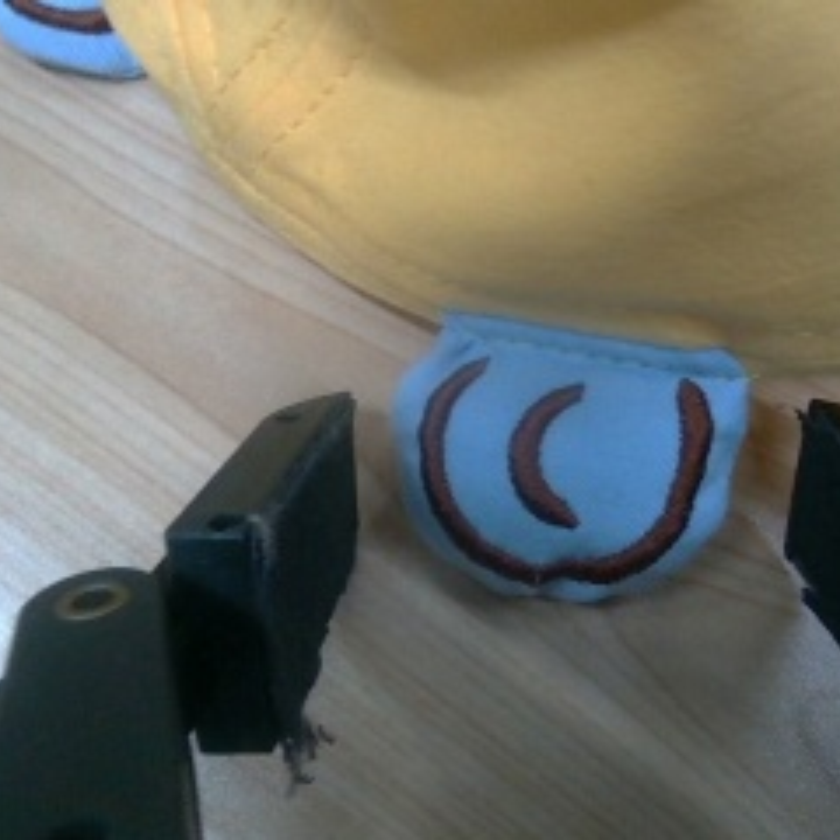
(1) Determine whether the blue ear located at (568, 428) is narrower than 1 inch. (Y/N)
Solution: N
